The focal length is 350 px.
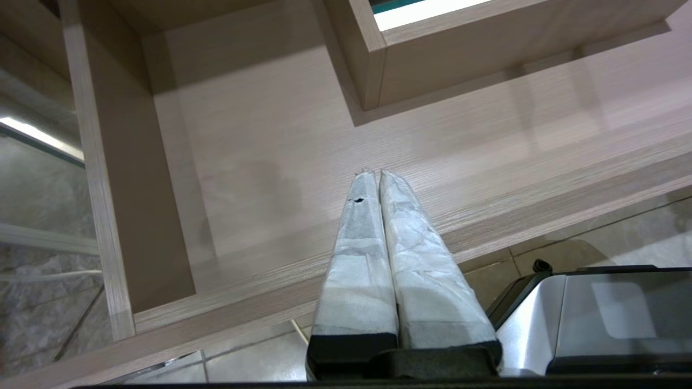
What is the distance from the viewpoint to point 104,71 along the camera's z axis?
346 mm

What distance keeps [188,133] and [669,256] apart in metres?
0.83

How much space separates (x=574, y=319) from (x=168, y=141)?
0.52 metres

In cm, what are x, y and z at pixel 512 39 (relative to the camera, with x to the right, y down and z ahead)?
(18.2, -17.3, 37.9)

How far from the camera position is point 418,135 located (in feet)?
1.40

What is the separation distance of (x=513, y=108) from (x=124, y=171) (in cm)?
43.7

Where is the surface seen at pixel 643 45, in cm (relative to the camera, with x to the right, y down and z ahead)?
(38.1, -19.5, 44.4)

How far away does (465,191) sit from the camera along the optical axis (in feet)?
1.34

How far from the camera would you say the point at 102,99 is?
32.8cm

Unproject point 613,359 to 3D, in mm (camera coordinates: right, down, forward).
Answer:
(296, 178, 382)

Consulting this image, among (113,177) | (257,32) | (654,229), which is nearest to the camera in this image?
(113,177)

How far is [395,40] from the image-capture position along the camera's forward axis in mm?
323

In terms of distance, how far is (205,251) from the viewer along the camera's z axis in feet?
1.30

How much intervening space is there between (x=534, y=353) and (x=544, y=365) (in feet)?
0.05

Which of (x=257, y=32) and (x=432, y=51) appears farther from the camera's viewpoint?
(x=257, y=32)

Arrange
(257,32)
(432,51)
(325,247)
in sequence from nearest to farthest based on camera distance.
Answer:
(432,51)
(325,247)
(257,32)

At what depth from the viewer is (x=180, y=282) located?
0.37 m

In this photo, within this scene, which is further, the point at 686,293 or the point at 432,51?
the point at 686,293

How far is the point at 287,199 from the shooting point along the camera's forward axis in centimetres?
40.9

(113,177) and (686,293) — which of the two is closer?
(113,177)

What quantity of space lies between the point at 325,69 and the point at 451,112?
166mm

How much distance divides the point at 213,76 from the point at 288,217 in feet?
0.68

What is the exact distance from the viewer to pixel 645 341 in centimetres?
38.5
